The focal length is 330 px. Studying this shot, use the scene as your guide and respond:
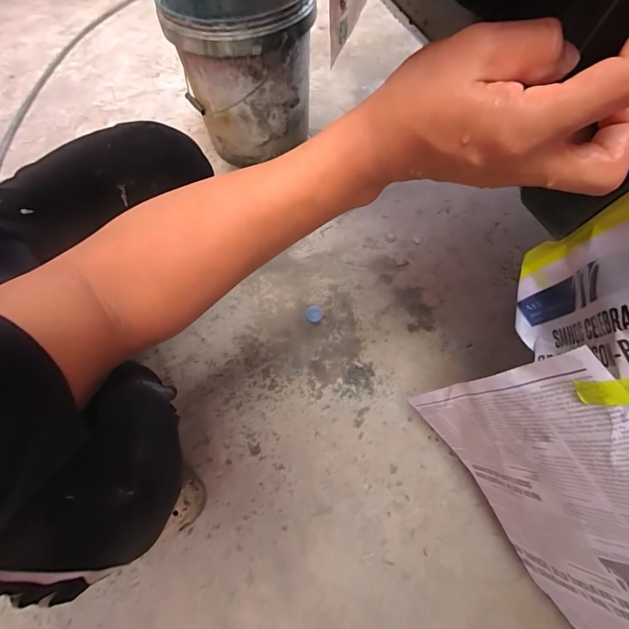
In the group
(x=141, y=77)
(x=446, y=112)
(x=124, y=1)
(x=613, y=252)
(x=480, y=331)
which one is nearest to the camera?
(x=446, y=112)

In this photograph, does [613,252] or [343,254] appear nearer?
[613,252]

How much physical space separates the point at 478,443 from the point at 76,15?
5.944 ft

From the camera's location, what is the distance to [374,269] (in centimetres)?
71.5

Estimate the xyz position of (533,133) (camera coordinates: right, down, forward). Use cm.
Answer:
(9.6, -8.0, 14.6)

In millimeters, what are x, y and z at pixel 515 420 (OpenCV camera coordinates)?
(183, 97, 303)

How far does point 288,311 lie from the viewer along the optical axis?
0.678 m

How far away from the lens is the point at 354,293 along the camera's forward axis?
691 mm

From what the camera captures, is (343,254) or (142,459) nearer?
(142,459)

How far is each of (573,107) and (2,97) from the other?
144.2 cm

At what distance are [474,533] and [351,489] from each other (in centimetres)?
18.4

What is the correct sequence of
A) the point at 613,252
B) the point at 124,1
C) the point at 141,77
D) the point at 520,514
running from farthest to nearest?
the point at 124,1 > the point at 141,77 > the point at 520,514 > the point at 613,252

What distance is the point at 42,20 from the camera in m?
1.173

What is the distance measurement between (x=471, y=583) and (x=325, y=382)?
1.168ft

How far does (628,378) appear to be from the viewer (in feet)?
0.683

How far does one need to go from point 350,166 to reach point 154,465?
0.233m

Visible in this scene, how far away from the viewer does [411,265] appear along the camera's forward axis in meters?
0.722

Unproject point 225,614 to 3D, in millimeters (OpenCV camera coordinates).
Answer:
(-125, 421, 466)

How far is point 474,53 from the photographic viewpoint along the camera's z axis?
0.487 feet

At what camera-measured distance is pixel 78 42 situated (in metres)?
1.125

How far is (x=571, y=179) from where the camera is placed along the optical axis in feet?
0.543

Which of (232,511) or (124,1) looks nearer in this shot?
(232,511)

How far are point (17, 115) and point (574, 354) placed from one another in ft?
4.593
